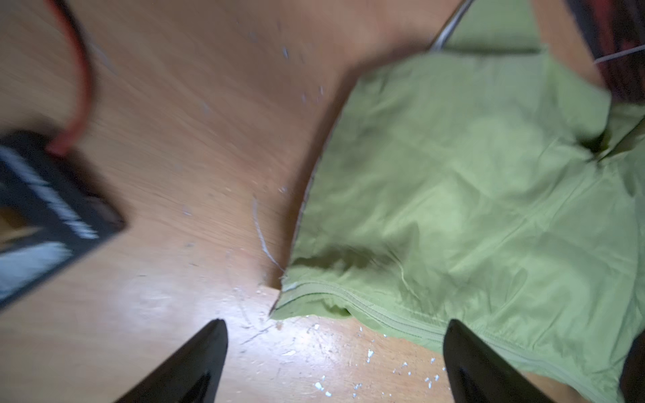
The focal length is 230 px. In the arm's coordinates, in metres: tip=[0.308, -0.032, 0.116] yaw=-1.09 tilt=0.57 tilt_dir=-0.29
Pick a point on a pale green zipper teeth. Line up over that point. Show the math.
Pale green zipper teeth: pixel (305, 288)
Where the gripper would land: (283, 268)
Gap right in the picture ≈ 0.017 m
Gap up in the picture ≈ -0.017 m
Picture right, in the arm's axes = (cos(yaw), sin(yaw)) = (cos(-1.09), sin(-1.09)) = (0.462, -0.887)
Picture up, in the arm's axes = (-sin(yaw), cos(yaw)) = (0.887, 0.462)
Move = gap right * picture right + gap up * picture up = 0.017 * (0.462, -0.887) + (-0.017) * (0.887, 0.462) = (-0.007, -0.023) m
Goal = tip + move = (0.308, -0.032) + (-0.007, -0.023) = (0.301, -0.055) m
Length of the move = sqrt((-0.007)^2 + (-0.023)^2) = 0.024 m
Lined up before moving (within 0.02 m)? 0.024 >= 0.02, so no
